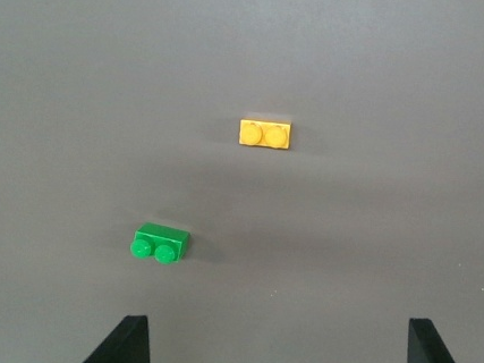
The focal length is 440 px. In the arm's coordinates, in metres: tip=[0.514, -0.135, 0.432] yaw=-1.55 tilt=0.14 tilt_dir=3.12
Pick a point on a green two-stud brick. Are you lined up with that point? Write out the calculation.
Green two-stud brick: at (162, 243)
Spot straight below the gripper: (302, 134)
Gap right in the image ≈ -0.185 m
Gap up in the image ≈ -0.132 m
Image right, in the arm's axes = (cos(yaw), sin(yaw)) = (cos(-1.55), sin(-1.55)) = (0.021, -1.000)
Image up, in the arm's axes = (-sin(yaw), cos(yaw)) = (1.000, 0.021)
Move = gap right · image right + gap up · image up = -0.185 · (0.021, -1.000) + (-0.132) · (1.000, 0.021) = (-0.136, 0.182) m
New position = tip + move = (0.514, -0.135) + (-0.136, 0.182) = (0.378, 0.047) m
Distance to move = √((-0.136)² + 0.182²) = 0.227 m
Lined up (within 0.02 m)? 0.227 ≥ 0.02, so no
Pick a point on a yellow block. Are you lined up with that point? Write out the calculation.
Yellow block: at (265, 135)
Spot straight below the gripper: (302, 134)
Gap right in the image ≈ -0.044 m
Gap up in the image ≈ 0.008 m
Image right, in the arm's axes = (cos(yaw), sin(yaw)) = (cos(-1.55), sin(-1.55)) = (0.021, -1.000)
Image up, in the arm's axes = (-sin(yaw), cos(yaw)) = (1.000, 0.021)
Move = gap right · image right + gap up · image up = -0.044 · (0.021, -1.000) + 0.008 · (1.000, 0.021) = (0.007, 0.044) m
New position = tip + move = (0.514, -0.135) + (0.007, 0.044) = (0.521, -0.091) m
Distance to move = √(0.007² + 0.044²) = 0.045 m
Lined up (within 0.02 m)? 0.045 ≥ 0.02, so no
